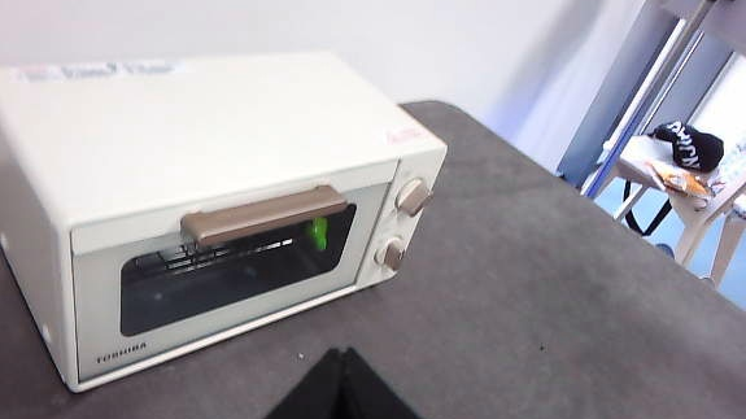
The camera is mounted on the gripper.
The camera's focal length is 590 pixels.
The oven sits 0.330 meters from the gripper's fingertips.
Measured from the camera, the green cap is 0.558 meters away.
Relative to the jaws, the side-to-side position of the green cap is 0.018 meters left.
